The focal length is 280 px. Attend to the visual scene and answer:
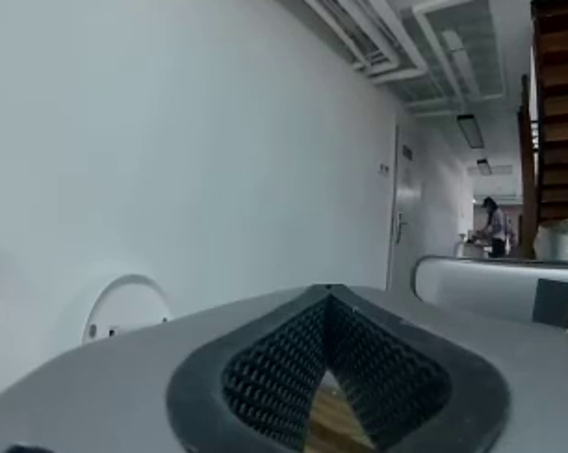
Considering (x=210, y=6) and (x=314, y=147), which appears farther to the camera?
(x=314, y=147)

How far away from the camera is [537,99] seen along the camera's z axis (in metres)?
1.50

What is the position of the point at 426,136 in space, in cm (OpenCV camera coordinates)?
(182.0, -108.9, 316.3)

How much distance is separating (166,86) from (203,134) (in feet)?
0.82

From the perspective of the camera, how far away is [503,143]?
3.22 m

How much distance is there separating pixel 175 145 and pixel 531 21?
7.335 ft

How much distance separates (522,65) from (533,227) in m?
1.60

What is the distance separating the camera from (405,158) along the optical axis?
2.65 metres

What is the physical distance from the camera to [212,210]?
1.21 metres

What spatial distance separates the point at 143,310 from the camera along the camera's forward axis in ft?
3.22

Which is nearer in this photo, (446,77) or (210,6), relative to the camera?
(210,6)

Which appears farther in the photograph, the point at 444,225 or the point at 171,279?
the point at 444,225

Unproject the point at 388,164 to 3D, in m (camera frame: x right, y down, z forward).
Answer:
(0.945, -0.534, 2.371)

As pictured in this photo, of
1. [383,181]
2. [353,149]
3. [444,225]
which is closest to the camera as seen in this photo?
[353,149]

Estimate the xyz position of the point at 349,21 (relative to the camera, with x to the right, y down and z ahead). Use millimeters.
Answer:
(433, -1399, 1543)

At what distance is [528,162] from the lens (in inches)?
86.57

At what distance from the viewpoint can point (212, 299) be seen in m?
1.25

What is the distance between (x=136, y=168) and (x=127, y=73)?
1.143ft

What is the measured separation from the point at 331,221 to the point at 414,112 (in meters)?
1.93

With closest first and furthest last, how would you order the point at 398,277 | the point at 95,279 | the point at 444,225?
the point at 95,279 < the point at 398,277 < the point at 444,225

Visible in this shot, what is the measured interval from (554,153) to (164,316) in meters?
2.94

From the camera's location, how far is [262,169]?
4.521 feet

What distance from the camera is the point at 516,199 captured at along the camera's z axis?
3.59m
